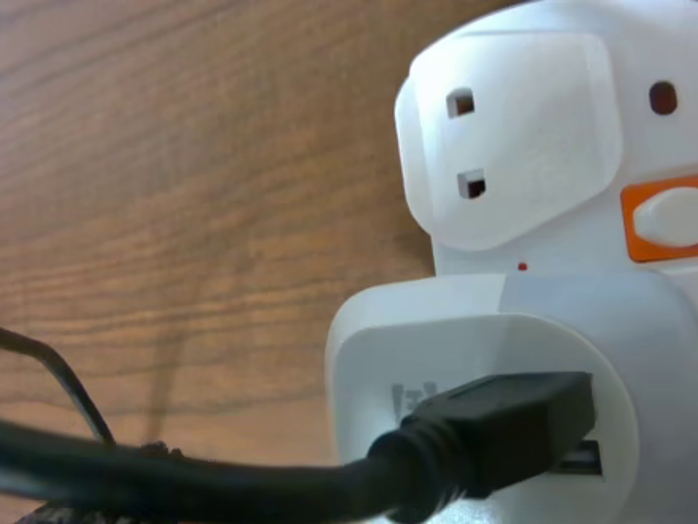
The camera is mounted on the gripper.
To grasp the outlet at <506, 104>, the gripper must open about 1.8 in.
From the viewpoint of this photo, the outlet at <506, 104> is 4.3 in away.
